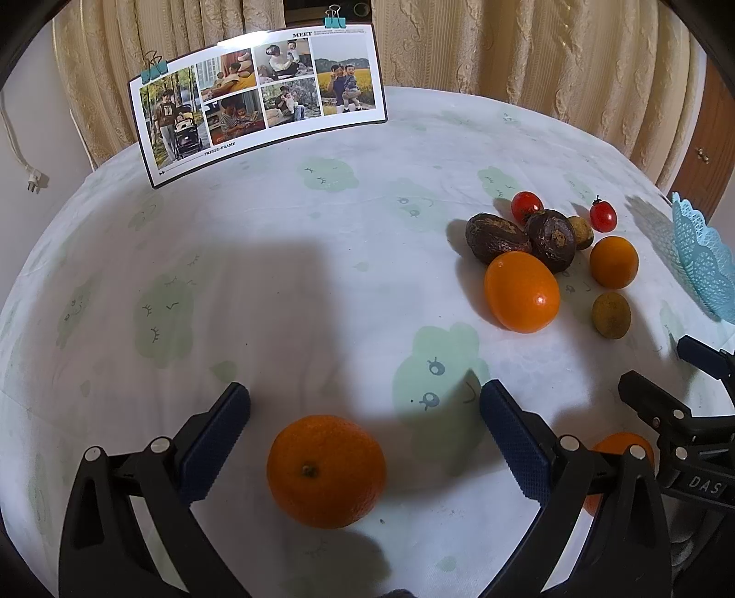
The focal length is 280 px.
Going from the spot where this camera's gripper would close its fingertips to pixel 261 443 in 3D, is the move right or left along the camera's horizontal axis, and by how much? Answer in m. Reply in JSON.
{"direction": "left", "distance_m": 0.042}

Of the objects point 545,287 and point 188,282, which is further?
point 188,282

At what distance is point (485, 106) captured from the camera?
0.344 meters

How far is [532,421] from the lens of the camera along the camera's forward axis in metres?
0.073

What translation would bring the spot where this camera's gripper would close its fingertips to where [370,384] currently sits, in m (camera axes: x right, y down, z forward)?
(0.003, -0.001, -0.016)

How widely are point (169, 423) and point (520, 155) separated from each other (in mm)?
387

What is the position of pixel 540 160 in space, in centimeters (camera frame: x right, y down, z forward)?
(21.0, -17.0, 25.7)

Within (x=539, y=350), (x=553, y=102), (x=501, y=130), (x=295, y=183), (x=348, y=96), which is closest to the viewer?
(x=539, y=350)

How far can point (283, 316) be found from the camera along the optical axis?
13.4cm

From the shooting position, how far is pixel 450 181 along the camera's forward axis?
0.690 ft

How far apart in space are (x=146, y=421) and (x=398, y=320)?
0.448ft

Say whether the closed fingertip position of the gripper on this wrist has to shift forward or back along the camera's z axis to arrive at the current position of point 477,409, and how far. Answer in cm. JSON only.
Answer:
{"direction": "back", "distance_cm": 2.4}

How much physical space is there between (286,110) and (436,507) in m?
0.352

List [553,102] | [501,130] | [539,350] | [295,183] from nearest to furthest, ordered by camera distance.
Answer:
[539,350], [295,183], [501,130], [553,102]

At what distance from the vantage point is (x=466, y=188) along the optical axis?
0.669ft

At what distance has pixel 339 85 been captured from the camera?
25.4 cm

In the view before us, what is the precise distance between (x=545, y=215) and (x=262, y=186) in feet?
0.691

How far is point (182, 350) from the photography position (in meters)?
0.122

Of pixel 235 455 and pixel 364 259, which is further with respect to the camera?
pixel 364 259

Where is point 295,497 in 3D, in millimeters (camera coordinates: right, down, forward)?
(-20, 56, 66)

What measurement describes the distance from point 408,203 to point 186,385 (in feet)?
0.580

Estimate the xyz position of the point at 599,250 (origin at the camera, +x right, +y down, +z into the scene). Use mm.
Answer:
(157, -36, 138)

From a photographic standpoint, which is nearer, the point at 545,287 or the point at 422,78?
the point at 545,287

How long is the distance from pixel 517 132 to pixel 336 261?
1.171 feet

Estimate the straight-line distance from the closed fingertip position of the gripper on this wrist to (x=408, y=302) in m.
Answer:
0.042

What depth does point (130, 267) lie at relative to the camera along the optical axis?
0.524ft

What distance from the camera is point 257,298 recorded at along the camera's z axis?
141 millimetres
